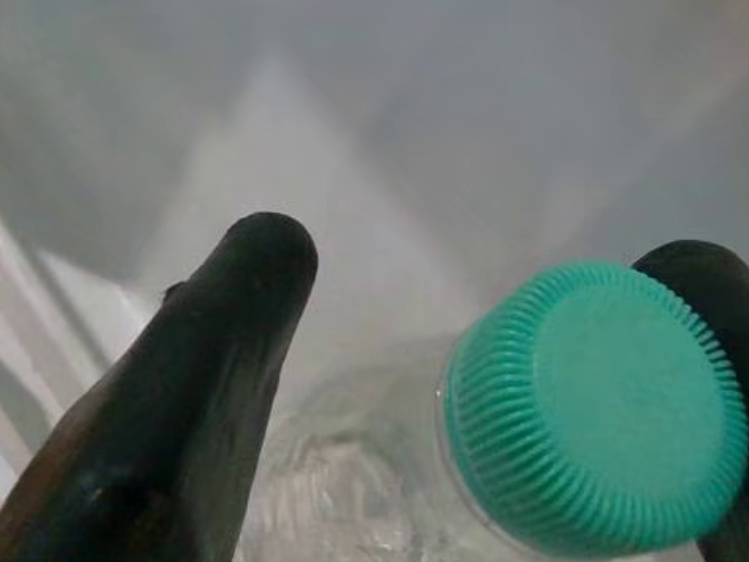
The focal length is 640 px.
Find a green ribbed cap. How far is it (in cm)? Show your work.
Position in the image: (599, 427)
Opposite edges: (564, 265), (622, 555)
Span in the image = √((622 - 564)² + (555 - 265)²) = 296 px
Actual span ≈ 3.1 cm
Depth = focal length · actual span / span in the image = 640 · 3.1 / 296 = 6.7 cm
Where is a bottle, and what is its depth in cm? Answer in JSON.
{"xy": [530, 467], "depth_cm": 6.6}
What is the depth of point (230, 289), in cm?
7.8
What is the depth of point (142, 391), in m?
0.061
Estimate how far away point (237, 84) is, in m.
0.214
